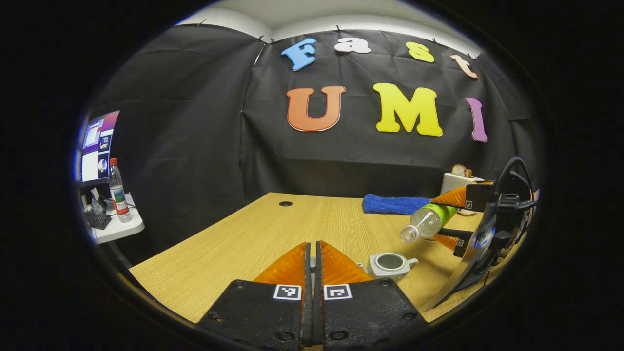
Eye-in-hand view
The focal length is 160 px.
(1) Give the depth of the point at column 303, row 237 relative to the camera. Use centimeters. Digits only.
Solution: 35.9
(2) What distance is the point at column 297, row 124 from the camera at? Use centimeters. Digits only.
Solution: 73.4
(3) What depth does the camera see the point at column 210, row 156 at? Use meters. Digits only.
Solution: 0.645
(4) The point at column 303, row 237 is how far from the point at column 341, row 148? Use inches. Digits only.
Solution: 18.9
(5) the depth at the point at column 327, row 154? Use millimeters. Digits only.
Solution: 702
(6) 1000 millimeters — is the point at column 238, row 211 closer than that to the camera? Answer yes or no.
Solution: yes
